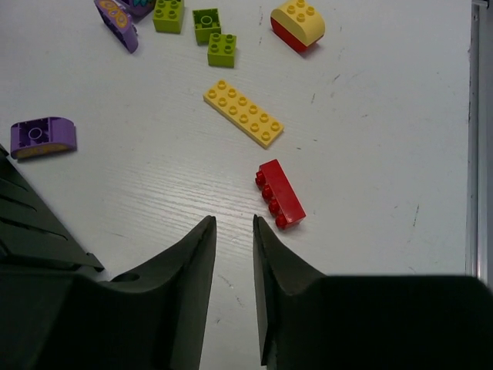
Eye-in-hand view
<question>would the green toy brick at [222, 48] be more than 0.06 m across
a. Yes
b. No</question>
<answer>b</answer>
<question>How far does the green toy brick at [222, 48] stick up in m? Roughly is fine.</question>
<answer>0.02 m.</answer>
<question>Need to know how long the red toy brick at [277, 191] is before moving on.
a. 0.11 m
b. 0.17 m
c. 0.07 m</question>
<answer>c</answer>
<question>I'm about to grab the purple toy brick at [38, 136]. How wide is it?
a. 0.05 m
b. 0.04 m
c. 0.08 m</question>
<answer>b</answer>
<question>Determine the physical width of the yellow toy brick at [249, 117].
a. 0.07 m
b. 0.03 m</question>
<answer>b</answer>
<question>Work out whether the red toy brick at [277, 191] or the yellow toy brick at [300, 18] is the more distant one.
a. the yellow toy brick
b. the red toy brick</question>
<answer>a</answer>
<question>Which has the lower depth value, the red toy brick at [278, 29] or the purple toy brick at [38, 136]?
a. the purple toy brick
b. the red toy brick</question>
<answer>a</answer>
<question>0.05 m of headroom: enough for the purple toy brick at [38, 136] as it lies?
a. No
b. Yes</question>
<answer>b</answer>
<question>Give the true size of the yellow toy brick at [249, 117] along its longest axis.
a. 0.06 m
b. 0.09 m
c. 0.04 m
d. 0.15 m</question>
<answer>b</answer>
